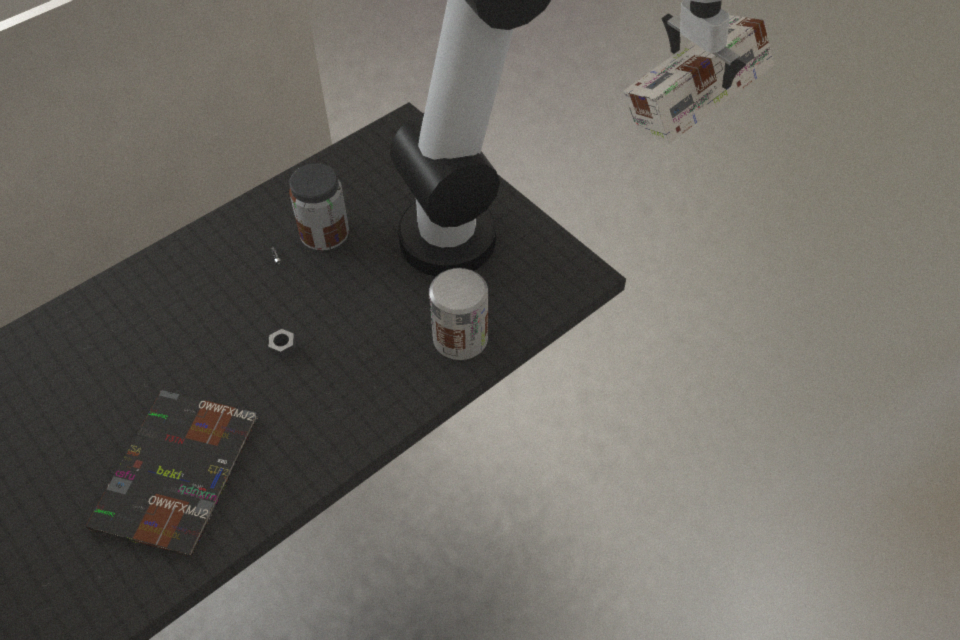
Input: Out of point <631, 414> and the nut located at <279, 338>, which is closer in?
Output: nut located at <279, 338>
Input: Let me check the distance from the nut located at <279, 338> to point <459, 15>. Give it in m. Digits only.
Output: 0.5
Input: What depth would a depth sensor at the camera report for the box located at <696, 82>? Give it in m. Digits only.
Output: 1.3
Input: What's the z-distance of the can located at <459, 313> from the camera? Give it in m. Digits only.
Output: 1.1
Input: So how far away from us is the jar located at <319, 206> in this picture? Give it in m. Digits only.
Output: 1.3
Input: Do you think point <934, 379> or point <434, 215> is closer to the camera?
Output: point <434, 215>
